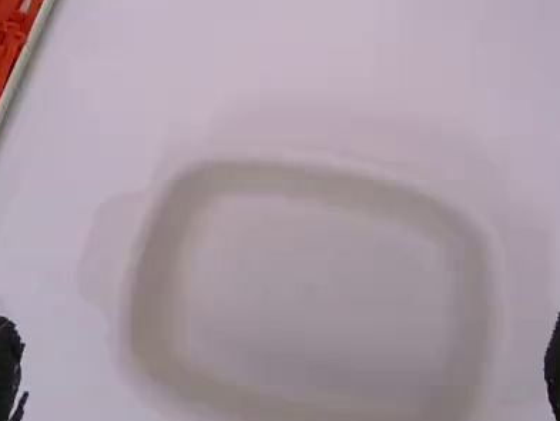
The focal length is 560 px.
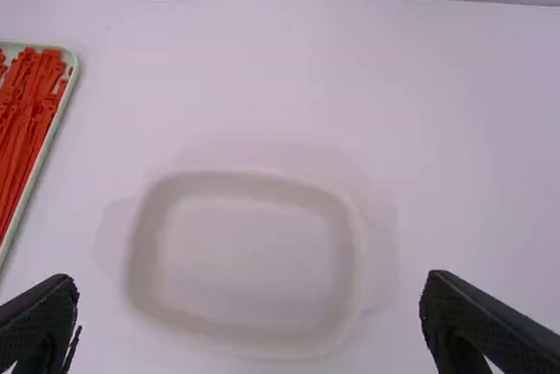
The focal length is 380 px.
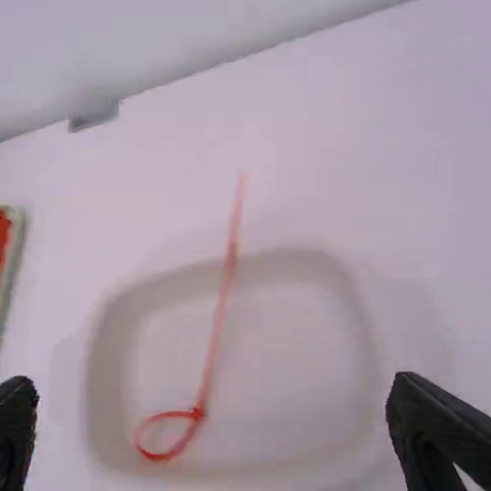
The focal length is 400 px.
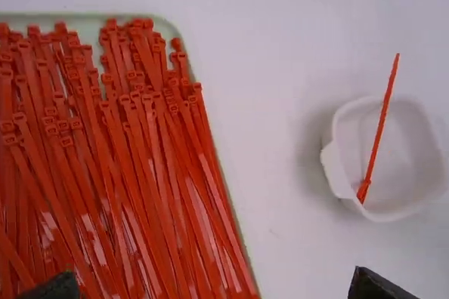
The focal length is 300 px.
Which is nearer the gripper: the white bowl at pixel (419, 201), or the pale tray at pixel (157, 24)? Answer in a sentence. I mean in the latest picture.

The pale tray is closer.

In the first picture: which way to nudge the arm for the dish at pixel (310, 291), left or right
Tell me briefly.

Right.

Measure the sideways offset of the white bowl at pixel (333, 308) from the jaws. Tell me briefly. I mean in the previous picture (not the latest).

Just about 7.7 cm right.

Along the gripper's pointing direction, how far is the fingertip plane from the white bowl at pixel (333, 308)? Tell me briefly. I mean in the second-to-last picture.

About 14.7 cm, forward only.

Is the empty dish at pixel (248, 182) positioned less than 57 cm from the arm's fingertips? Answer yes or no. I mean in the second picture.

yes

